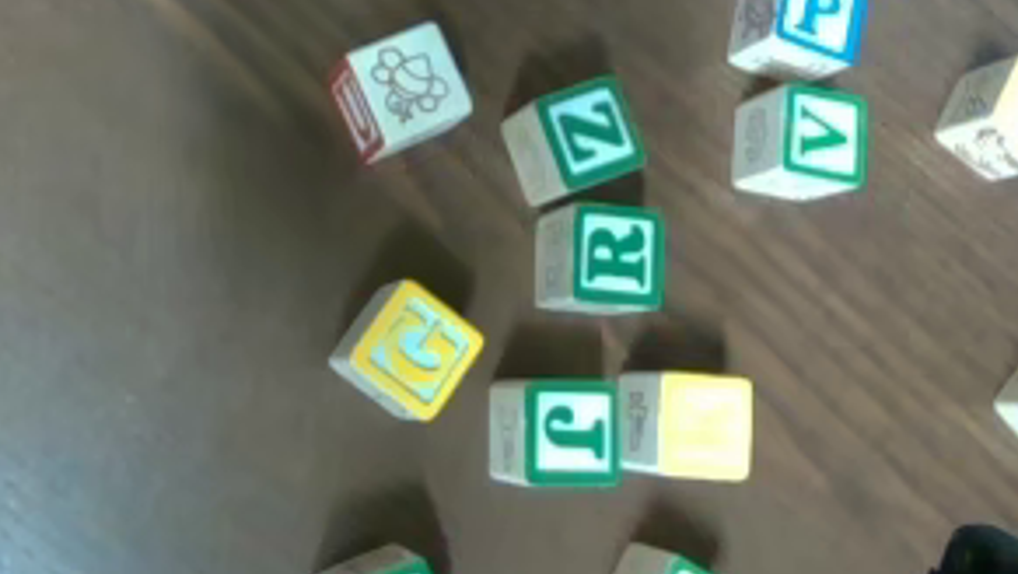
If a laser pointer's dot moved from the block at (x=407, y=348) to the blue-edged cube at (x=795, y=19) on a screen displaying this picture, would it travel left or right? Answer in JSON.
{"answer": "right"}

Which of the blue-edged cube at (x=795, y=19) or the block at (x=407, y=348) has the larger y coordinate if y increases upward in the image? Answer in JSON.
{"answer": "the blue-edged cube"}

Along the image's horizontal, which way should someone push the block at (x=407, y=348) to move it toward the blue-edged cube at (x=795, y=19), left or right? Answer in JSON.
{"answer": "right"}

